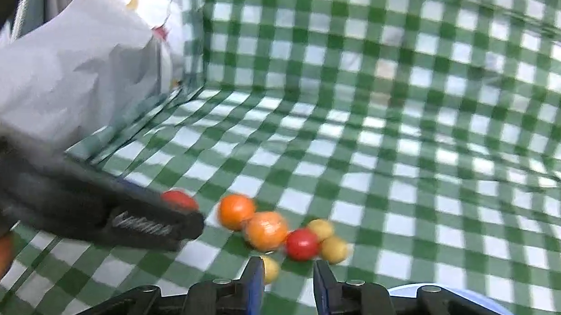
If only the right half of the picture were kept, would the part of the cloth located at (428, 77) be cropped out?
Answer:
no
Should someone behind the camera, looking the same way, grab the cloth located at (428, 77) with their left or right hand if they want to reach across their body?
Answer:
left
